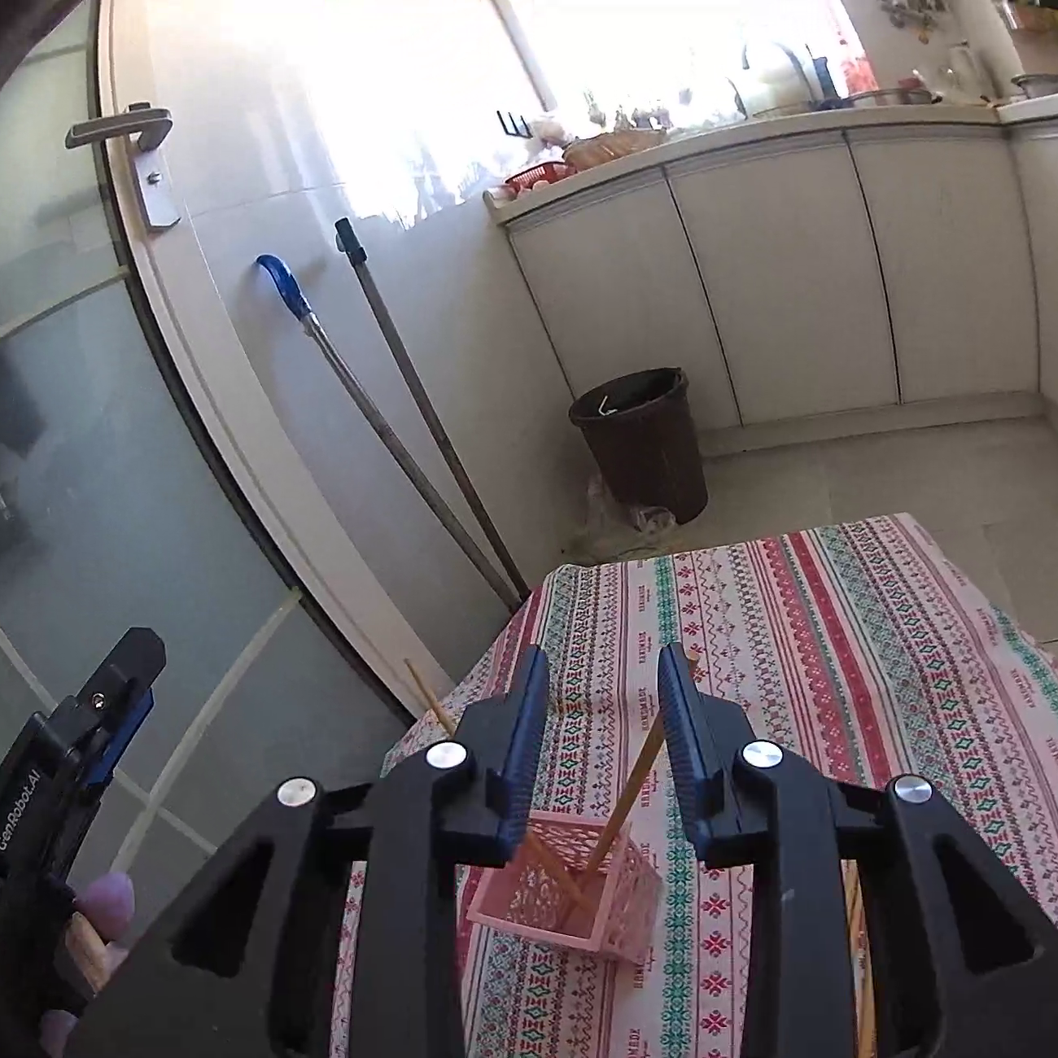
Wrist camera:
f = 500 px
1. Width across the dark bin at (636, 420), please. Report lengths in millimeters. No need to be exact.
216 mm.
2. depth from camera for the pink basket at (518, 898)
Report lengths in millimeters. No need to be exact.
239 mm.
